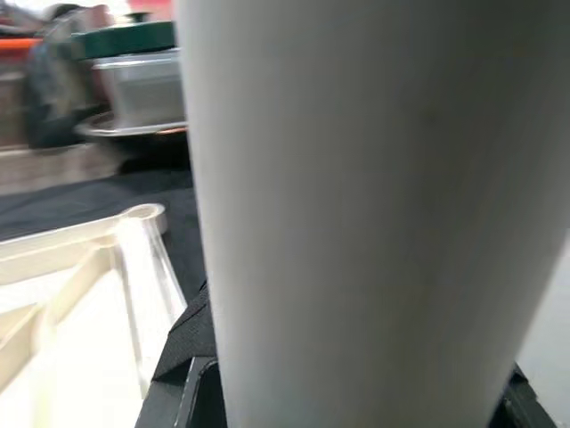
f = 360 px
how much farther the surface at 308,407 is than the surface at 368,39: 2.1 cm
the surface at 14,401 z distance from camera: 28.0 cm
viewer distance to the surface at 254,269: 5.1 cm
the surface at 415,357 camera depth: 5.2 cm
